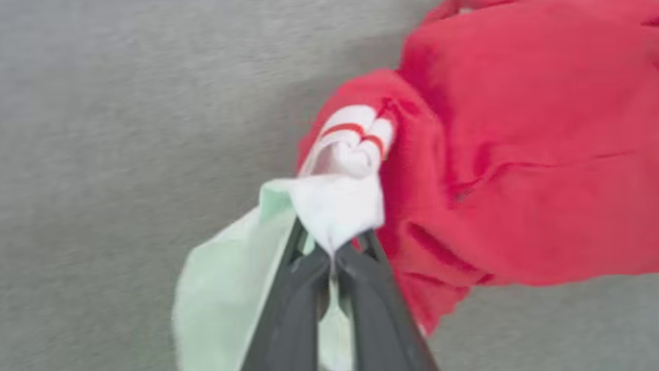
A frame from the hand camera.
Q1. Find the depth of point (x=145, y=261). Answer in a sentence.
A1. Looking through the camera, point (x=145, y=261) is about 205 millimeters away.

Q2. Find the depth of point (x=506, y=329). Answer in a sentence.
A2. Looking through the camera, point (x=506, y=329) is about 231 millimeters away.

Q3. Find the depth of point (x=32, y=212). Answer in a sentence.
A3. Looking through the camera, point (x=32, y=212) is about 202 millimeters away.

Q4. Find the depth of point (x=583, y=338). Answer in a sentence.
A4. Looking through the camera, point (x=583, y=338) is about 239 millimeters away.

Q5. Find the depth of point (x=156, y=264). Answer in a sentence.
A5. Looking through the camera, point (x=156, y=264) is about 206 millimeters away.

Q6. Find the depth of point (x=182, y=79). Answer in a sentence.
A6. Looking through the camera, point (x=182, y=79) is about 225 millimeters away.

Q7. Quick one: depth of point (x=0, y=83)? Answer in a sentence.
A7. The distance between the lens and point (x=0, y=83) is 213 millimeters.

